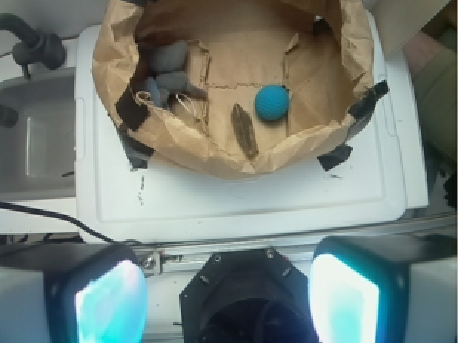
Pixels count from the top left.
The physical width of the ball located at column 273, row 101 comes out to 4.0 centimetres.
